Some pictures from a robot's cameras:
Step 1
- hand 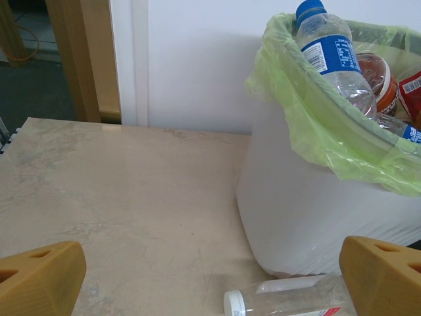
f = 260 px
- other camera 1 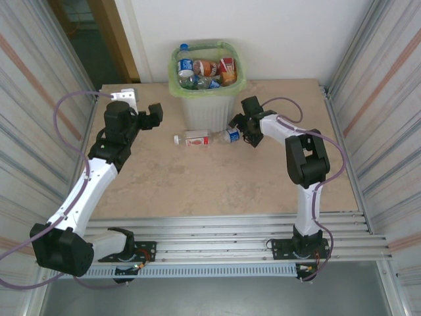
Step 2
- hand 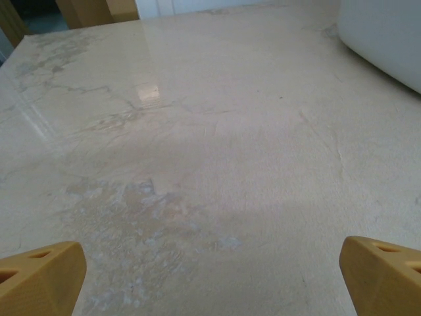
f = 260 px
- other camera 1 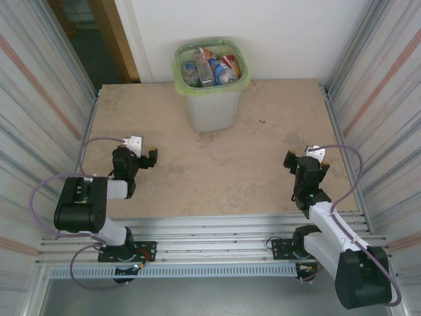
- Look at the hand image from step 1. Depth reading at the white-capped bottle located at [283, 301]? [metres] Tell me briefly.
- Looks like 0.317 m.
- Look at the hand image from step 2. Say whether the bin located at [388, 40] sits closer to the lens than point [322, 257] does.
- no
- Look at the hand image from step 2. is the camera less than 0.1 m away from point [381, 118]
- no
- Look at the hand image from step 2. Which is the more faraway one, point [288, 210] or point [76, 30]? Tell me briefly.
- Point [76, 30] lies farther out.
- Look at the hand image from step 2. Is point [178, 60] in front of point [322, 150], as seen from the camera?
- no
